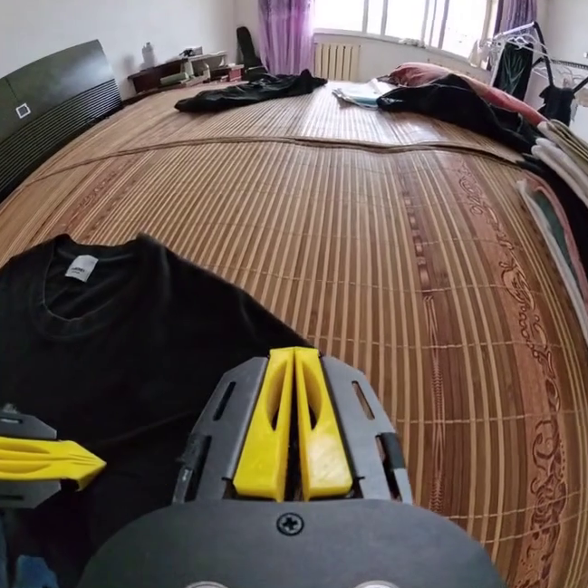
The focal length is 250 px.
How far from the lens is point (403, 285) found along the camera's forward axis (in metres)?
0.286

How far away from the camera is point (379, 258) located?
311 millimetres

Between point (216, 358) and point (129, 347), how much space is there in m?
0.108

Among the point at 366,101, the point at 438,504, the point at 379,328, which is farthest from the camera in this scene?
the point at 366,101

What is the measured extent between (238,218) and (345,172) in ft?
0.721

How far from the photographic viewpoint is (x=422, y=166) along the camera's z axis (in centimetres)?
42.5

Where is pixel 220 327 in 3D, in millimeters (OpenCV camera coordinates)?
(-75, 33, 250)

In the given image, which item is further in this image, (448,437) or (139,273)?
(139,273)

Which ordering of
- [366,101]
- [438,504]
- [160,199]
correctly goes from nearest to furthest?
[438,504]
[160,199]
[366,101]

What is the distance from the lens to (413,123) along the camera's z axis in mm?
588

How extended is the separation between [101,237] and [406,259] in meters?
0.480

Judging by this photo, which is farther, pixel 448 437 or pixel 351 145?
pixel 351 145

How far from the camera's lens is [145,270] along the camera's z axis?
29.3cm

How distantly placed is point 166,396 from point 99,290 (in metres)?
0.201

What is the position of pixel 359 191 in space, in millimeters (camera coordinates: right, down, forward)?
(107, -170, 398)

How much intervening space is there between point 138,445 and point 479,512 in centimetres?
31.0

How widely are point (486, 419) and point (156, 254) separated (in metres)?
0.405

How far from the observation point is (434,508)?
143mm

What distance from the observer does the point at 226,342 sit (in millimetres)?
241

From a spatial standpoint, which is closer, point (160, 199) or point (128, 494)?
point (128, 494)

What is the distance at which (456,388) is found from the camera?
0.201 m

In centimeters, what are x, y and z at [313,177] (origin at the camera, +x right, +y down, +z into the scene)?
(3.5, -20.8, 42.9)

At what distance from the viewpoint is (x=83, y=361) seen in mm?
235
